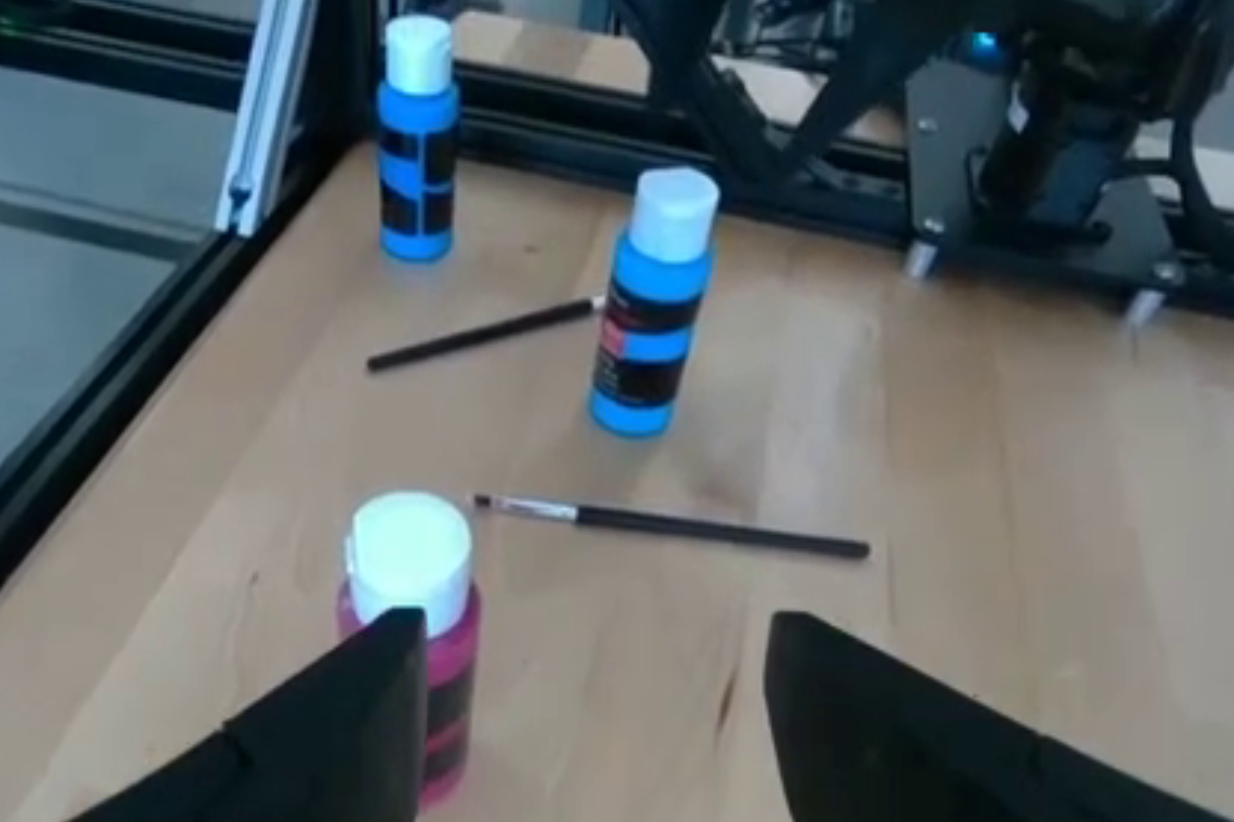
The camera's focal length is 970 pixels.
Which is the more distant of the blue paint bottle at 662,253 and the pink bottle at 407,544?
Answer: Between the blue paint bottle at 662,253 and the pink bottle at 407,544, the object deeper in the scene is the blue paint bottle.
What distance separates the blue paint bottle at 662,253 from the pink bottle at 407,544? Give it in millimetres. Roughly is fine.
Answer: Straight-line distance, the blue paint bottle at 662,253 to the pink bottle at 407,544: 161 millimeters.
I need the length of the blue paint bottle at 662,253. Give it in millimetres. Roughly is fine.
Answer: A ruler laid along the blue paint bottle at 662,253 would read about 100 millimeters.
